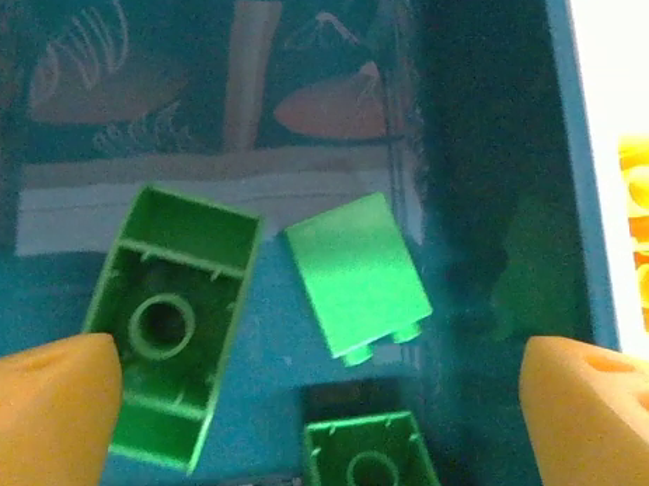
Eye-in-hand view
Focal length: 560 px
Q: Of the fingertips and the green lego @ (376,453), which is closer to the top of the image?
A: The fingertips.
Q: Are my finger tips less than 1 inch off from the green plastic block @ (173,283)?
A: No.
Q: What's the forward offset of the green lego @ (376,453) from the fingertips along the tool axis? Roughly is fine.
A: 3 centimetres.
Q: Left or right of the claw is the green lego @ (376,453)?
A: Right.
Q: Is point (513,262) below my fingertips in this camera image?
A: No.
